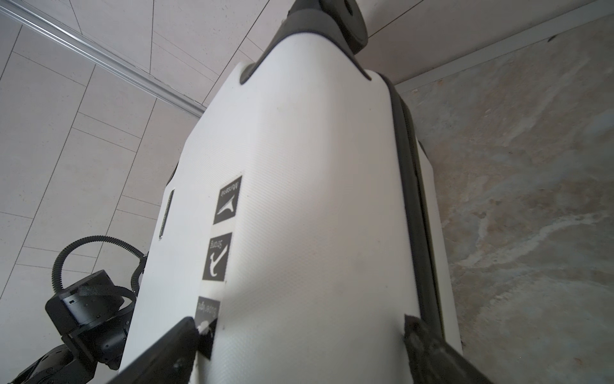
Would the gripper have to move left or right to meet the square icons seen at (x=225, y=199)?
left

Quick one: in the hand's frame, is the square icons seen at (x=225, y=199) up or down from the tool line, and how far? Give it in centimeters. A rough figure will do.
4 up

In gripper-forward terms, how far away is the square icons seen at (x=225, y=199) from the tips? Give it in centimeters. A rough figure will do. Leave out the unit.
5

